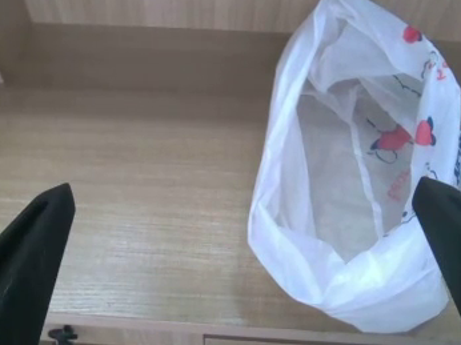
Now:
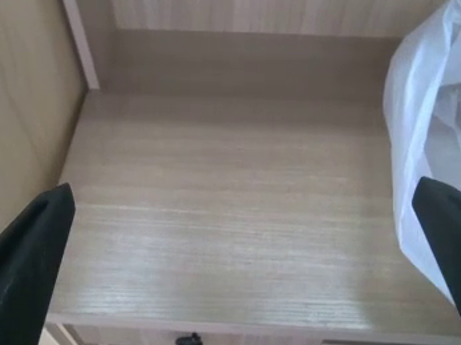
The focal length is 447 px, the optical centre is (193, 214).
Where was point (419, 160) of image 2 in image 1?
[281, 154]
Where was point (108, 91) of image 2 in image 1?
[13, 85]
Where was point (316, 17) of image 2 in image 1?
[227, 13]
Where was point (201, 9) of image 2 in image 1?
[112, 4]
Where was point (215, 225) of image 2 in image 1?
[93, 219]
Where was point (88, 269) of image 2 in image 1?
out of view
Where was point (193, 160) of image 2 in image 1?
[84, 154]
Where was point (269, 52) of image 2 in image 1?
[180, 47]
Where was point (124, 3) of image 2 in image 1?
out of view
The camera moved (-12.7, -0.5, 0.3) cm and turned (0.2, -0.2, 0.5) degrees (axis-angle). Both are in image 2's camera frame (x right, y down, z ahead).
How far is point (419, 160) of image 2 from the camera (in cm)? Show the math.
Match in image 1: (281, 154)
Lens distortion: small
Without the rotation = (281, 154) rotated by (-0.2, 0.2, -0.5) degrees = (282, 155)
Parallax in x = 282 − 419 = -137 px
Pixels from centre = 282 − 193 = 89 px
Depth = (focal length × move right − pixels from centre × move ahead) / parallax = (447 × (-12.7) − 89 × 0.3) / (-137) = (-5676.9 − 26.7) / (-137) = -5703.6 / (-137) = 41.6 cm
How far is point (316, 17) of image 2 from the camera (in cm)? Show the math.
Match in image 1: (227, 13)
Lens distortion: small
Without the rotation = (227, 13) rotated by (-0.2, 0.2, -0.5) degrees = (227, 15)
Parallax in x = 227 − 316 = -89 px
Pixels from centre = 227 − 193 = 34 px
Depth = (focal length × move right − pixels from centre × move ahead) / parallax = (447 × (-12.7) − 34 × 0.3) / (-89) = (-5676.9 − 10.2) / (-89) = -5687.1 / (-89) = 63.9 cm
